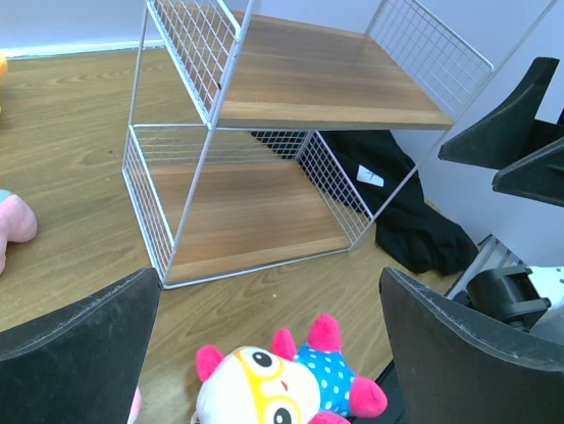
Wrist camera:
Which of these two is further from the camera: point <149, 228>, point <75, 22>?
point <75, 22>
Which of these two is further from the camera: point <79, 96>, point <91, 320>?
point <79, 96>
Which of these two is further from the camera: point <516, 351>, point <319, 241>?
point <319, 241>
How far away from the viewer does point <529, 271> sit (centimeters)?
50.5
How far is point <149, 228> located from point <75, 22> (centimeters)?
42.2
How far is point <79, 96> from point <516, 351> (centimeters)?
69.1
